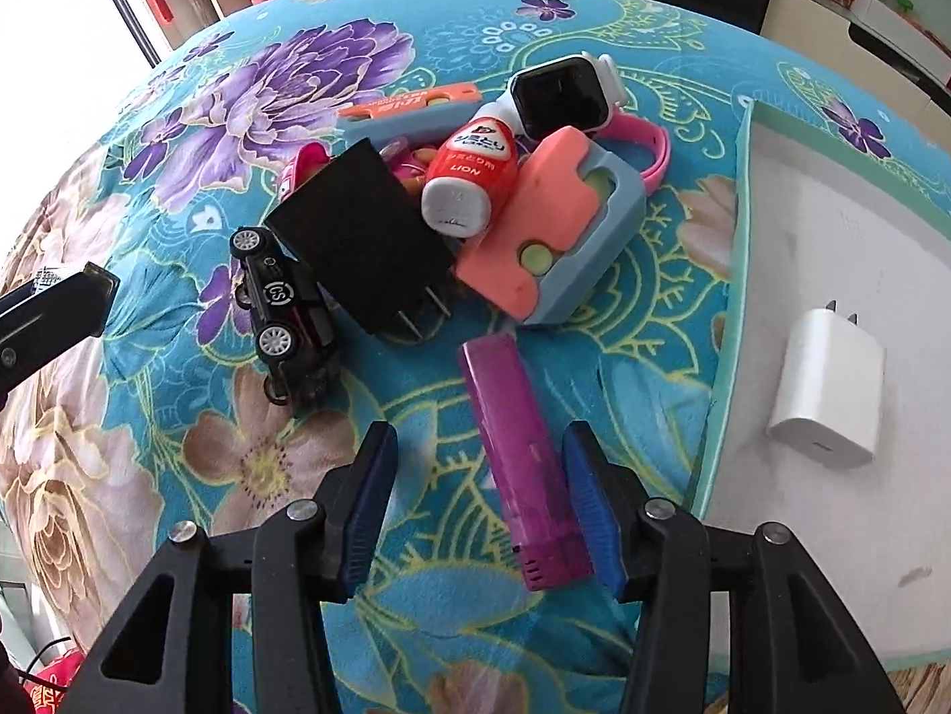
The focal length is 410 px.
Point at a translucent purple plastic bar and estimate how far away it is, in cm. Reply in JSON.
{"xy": [520, 455], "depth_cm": 11.2}
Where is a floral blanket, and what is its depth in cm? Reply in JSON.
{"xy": [142, 388], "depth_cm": 13.8}
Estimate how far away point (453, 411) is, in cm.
12.9
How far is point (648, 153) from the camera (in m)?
0.171
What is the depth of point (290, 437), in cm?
12.9
